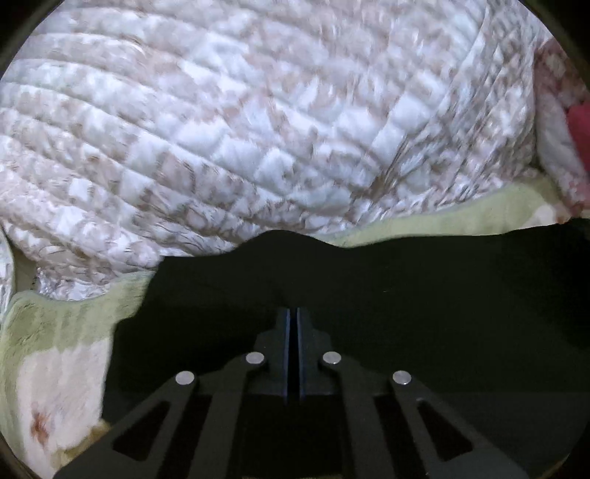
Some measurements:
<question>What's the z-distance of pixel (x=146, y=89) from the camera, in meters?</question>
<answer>About 0.116 m</answer>
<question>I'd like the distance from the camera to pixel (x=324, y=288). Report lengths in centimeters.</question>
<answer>About 13.9 cm</answer>
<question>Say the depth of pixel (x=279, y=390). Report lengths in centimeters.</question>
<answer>About 6.6 cm</answer>
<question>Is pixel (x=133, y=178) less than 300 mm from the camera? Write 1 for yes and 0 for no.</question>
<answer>1</answer>
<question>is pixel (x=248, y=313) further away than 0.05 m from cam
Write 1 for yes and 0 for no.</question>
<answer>1</answer>
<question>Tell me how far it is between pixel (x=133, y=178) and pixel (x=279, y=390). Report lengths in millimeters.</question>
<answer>About 184 mm</answer>
